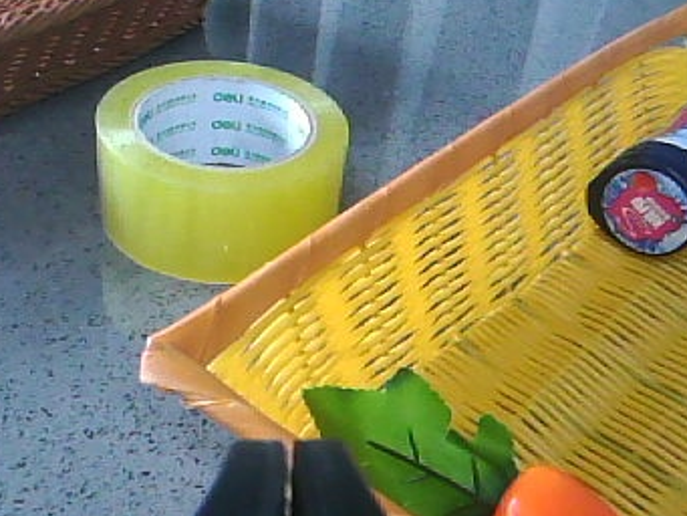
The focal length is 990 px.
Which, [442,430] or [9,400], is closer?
[442,430]

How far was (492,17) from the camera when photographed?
67.3 centimetres

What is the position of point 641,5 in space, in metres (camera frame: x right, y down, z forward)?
(0.208, -0.177, 0.714)

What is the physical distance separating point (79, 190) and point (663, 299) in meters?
0.265

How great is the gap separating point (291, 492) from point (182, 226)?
31.7 cm

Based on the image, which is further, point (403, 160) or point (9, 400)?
point (403, 160)

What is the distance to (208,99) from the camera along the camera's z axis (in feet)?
1.532

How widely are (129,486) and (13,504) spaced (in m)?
0.038

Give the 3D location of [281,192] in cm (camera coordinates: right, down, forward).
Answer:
(-2.6, -2.7, 40.8)

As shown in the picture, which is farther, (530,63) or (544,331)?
(530,63)

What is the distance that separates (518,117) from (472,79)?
0.198 meters

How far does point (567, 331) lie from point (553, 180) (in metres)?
0.067

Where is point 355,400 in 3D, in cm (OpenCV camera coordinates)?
(0.3, 4.0, 27.6)

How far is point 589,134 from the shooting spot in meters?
0.452

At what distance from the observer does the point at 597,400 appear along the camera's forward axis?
378 mm

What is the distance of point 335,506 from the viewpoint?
0.094m

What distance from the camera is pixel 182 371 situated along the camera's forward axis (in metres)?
0.258

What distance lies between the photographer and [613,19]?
69.0 cm

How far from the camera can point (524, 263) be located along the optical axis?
422mm

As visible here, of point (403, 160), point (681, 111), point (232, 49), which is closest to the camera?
point (681, 111)

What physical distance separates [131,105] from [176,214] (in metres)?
0.063

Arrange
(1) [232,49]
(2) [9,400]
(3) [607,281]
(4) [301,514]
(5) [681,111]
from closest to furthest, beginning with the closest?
(4) [301,514]
(2) [9,400]
(3) [607,281]
(5) [681,111]
(1) [232,49]

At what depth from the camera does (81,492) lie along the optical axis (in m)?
0.324
